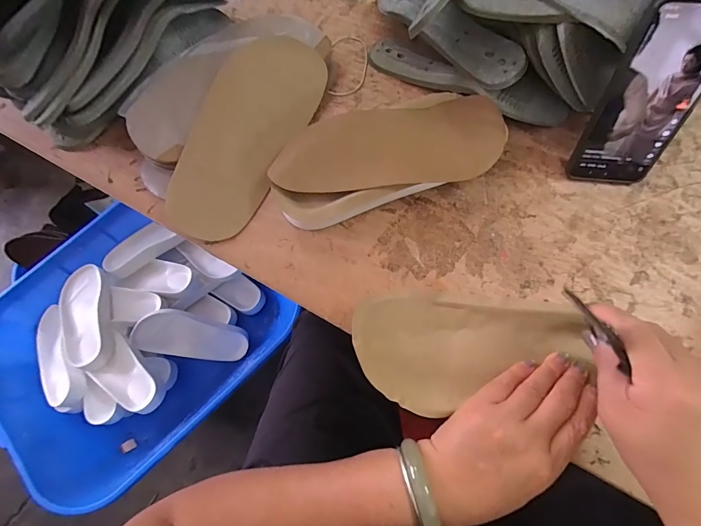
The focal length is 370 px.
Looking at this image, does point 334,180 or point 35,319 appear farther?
point 35,319

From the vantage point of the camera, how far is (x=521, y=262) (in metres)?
0.374

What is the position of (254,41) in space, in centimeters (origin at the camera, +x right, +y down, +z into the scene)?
(-11.0, -25.3, 42.5)

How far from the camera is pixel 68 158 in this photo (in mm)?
453

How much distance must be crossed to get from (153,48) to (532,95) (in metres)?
0.425

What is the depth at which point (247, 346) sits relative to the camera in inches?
33.71

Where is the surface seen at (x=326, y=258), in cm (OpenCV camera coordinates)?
(-2.4, -0.4, 38.2)

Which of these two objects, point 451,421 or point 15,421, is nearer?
point 451,421

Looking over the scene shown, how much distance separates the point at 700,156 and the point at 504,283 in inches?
10.68

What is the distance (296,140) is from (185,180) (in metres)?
0.127

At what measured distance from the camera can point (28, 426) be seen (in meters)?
0.734

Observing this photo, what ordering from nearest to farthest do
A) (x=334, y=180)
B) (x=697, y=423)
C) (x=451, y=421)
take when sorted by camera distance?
(x=697, y=423) < (x=451, y=421) < (x=334, y=180)

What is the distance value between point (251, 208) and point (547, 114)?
1.135ft

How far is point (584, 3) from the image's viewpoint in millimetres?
325

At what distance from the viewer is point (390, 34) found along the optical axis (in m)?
0.479

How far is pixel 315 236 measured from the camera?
1.282 ft

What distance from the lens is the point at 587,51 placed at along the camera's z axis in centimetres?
35.3

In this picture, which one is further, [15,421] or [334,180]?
[15,421]

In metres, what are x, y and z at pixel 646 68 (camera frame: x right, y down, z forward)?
(0.250, -0.164, 0.314)

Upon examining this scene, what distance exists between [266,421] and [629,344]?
1.441 ft

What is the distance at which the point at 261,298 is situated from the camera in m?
0.884

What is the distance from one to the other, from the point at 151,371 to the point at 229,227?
570 millimetres

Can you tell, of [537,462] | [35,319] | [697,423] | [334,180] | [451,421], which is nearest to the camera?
[697,423]
